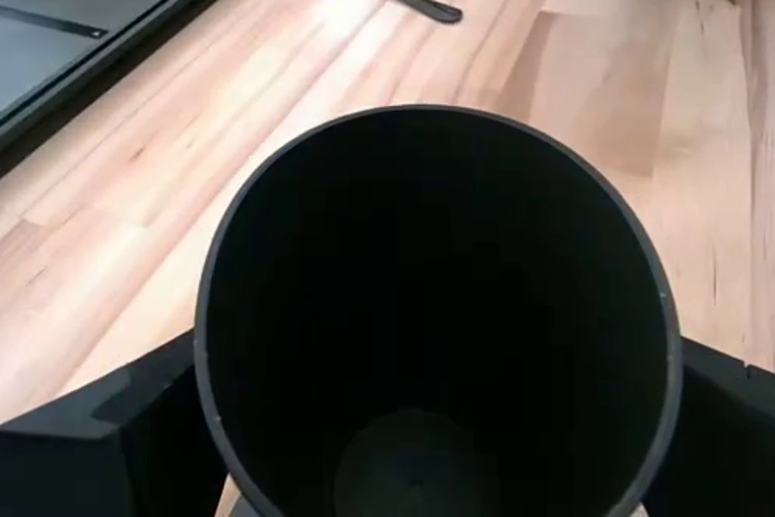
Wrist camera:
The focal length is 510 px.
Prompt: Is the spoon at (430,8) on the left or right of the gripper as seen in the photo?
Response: right

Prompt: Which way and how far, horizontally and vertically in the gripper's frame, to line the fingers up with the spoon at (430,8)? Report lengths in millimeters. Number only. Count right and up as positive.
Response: (29, 92)

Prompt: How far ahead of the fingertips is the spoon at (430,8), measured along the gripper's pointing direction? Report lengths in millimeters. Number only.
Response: 328

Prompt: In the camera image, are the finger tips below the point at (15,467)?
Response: no

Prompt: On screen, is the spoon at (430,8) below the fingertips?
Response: no

